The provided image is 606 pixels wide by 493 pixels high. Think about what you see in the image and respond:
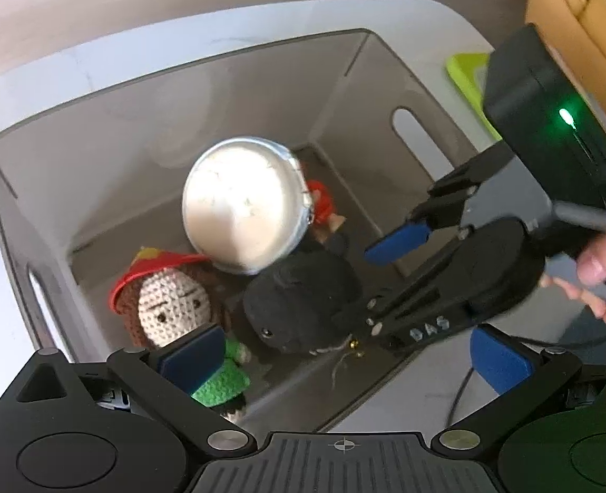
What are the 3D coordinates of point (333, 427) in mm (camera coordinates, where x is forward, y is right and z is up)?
(272, 20, -135)

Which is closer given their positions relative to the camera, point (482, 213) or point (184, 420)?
point (184, 420)

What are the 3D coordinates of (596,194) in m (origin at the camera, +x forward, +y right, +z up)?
(0.114, 0.106, 0.018)

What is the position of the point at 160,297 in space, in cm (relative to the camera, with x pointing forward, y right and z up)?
(21.3, -8.1, -2.9)

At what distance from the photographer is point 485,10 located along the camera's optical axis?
1601 mm

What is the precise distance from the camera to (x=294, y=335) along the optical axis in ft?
0.76

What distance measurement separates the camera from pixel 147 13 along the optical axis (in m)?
0.92

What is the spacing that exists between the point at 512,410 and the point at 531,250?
97 millimetres

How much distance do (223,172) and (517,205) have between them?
0.17 meters

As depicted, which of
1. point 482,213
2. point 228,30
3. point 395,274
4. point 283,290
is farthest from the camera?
point 228,30

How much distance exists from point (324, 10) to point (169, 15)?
0.71 meters

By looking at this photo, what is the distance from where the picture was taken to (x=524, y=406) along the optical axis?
0.07 metres

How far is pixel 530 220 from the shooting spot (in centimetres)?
14.1

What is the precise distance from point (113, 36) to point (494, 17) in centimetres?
197.3

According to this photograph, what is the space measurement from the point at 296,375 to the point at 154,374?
8.17 inches

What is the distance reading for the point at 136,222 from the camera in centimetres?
28.5

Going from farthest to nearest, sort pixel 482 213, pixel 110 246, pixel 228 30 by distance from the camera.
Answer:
pixel 228 30
pixel 110 246
pixel 482 213

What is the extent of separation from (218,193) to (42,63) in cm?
28.0

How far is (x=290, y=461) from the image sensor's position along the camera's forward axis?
5.8cm

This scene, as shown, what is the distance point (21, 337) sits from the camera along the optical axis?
23.0 cm

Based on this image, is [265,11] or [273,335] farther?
[265,11]

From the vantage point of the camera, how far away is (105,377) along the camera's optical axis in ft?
0.28

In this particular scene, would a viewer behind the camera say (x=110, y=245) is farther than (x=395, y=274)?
No
